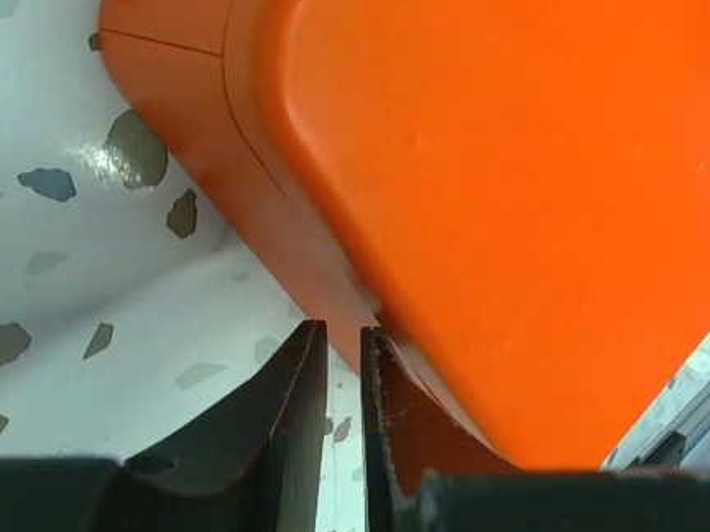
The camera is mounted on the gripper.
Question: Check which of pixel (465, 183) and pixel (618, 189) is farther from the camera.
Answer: Pixel (618, 189).

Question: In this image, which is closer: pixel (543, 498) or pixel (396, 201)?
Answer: Pixel (543, 498).

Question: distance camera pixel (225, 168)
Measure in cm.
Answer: 12.9 centimeters.

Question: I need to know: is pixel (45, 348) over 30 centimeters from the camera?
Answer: No.

